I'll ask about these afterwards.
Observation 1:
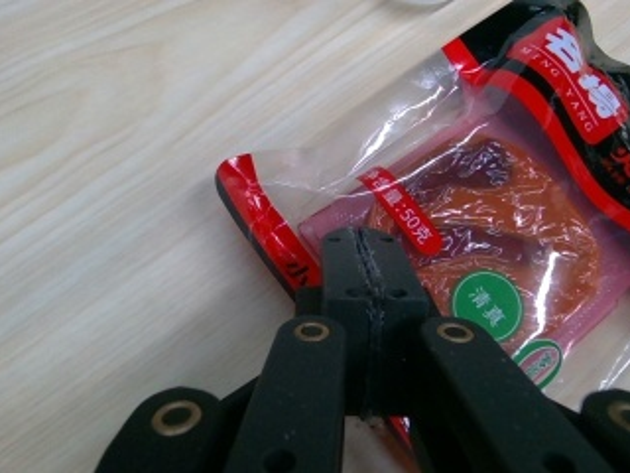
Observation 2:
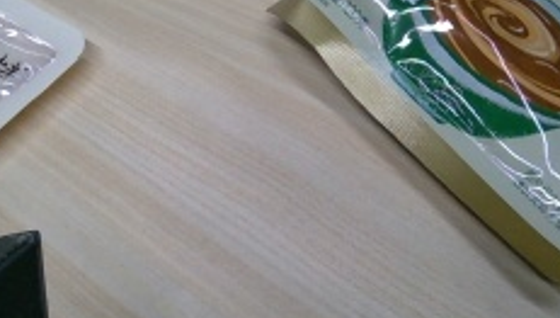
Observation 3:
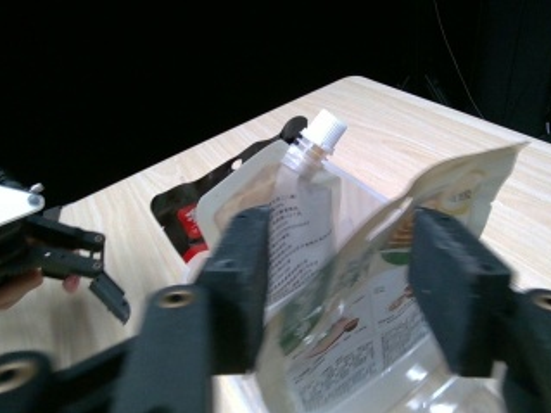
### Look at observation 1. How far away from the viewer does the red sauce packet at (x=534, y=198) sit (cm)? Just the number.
11.5

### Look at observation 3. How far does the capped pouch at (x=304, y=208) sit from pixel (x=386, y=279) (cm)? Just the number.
7.6

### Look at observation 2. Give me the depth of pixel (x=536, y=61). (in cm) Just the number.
15.6

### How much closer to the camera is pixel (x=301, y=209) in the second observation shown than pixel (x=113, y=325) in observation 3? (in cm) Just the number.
20.4

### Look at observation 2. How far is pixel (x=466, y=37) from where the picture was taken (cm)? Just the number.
15.6

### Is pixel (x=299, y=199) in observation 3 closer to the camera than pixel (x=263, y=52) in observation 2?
nope

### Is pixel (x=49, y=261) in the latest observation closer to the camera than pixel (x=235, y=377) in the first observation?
nope

